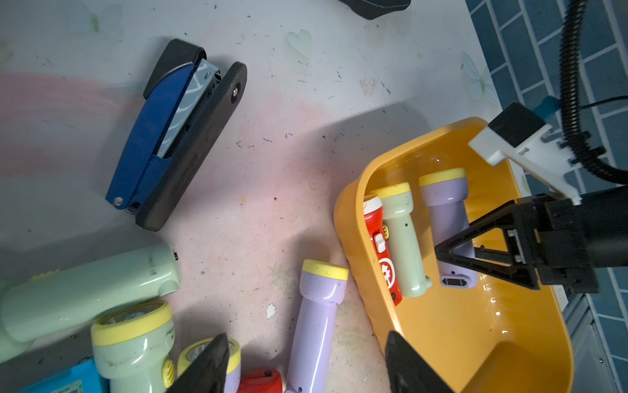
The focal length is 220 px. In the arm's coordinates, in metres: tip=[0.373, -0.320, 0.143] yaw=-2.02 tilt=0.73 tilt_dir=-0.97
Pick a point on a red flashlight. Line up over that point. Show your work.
Red flashlight: pixel (374, 210)
Where the gripper would land: (252, 284)
Error right in the picture ≈ 0.108 m
Error up in the picture ≈ 0.066 m
Picture right, in the arm's axes = (cos(yaw), sin(yaw)) = (cos(-2.02), sin(-2.02)) = (-0.434, -0.901)
Picture up, in the arm's axes = (-sin(yaw), cos(yaw)) = (0.901, -0.434)
Move = error right · picture right + error up · picture up = 0.108 · (-0.434, -0.901) + 0.066 · (0.901, -0.434) = (0.013, -0.126) m
Target = tip + move = (0.373, -0.320) + (0.013, -0.126) = (0.386, -0.446) m
Distance to move = √(0.013² + (-0.126)²) = 0.127 m
Lined up before the move (within 0.02 m)? 0.127 ≥ 0.02, so no
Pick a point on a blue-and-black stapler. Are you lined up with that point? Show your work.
Blue-and-black stapler: pixel (193, 99)
Where the gripper would land: (252, 284)
Error right in the picture ≈ -0.060 m
Error up in the picture ≈ 0.151 m
Picture right, in the arm's axes = (cos(yaw), sin(yaw)) = (cos(-2.02), sin(-2.02)) = (-0.434, -0.901)
Picture up, in the arm's axes = (-sin(yaw), cos(yaw)) = (0.901, -0.434)
Move = error right · picture right + error up · picture up = -0.060 · (-0.434, -0.901) + 0.151 · (0.901, -0.434) = (0.162, -0.011) m
Target = tip + move = (0.373, -0.320) + (0.162, -0.011) = (0.535, -0.331) m
Distance to move = √(0.162² + (-0.011)²) = 0.162 m
Lined up (within 0.02 m)? 0.162 ≥ 0.02, so no
